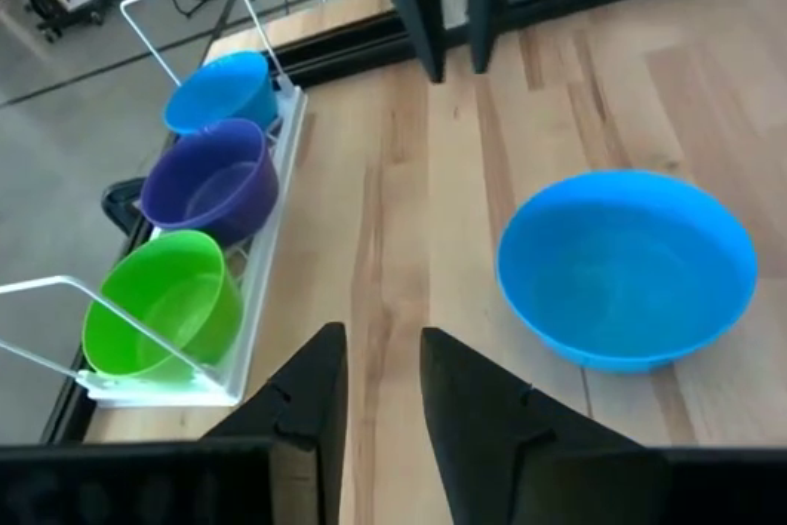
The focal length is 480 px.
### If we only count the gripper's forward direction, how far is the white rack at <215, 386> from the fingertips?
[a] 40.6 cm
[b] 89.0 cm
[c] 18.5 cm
c

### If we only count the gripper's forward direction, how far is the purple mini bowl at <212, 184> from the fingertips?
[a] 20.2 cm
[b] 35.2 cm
b

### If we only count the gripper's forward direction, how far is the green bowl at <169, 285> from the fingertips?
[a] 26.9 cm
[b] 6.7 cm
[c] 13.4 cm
a

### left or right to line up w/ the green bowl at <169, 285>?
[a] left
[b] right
a

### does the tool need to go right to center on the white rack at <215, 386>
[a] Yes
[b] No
b

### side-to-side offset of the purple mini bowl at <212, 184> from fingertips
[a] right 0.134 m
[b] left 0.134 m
b

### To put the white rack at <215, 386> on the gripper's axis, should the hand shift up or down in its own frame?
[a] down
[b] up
a

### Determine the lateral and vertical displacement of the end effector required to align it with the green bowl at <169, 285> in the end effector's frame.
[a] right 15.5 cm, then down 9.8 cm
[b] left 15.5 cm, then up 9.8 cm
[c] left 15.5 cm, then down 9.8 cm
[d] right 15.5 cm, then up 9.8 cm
c

